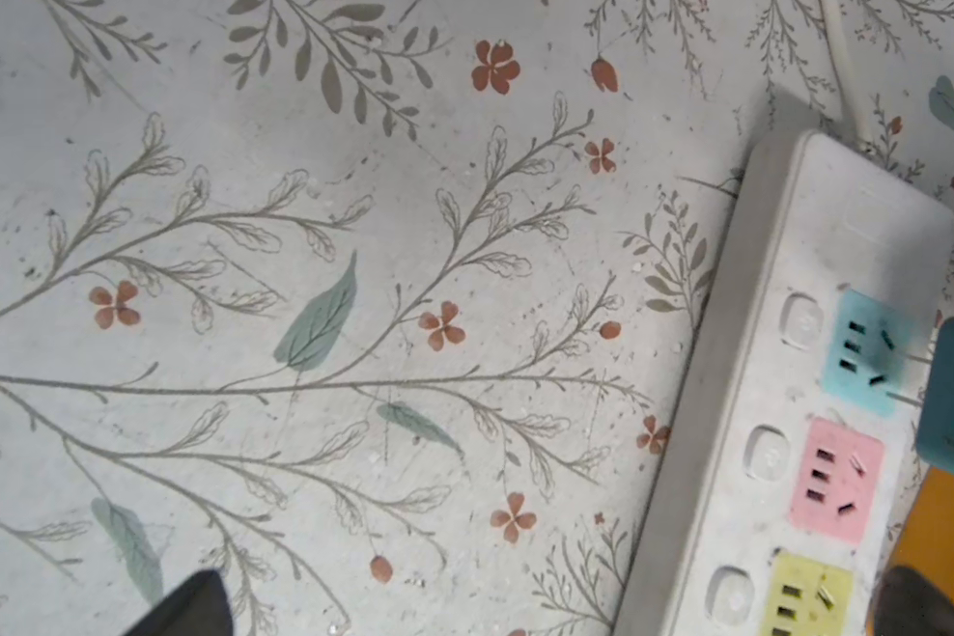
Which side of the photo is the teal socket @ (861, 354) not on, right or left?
left
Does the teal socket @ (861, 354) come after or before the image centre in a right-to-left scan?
before
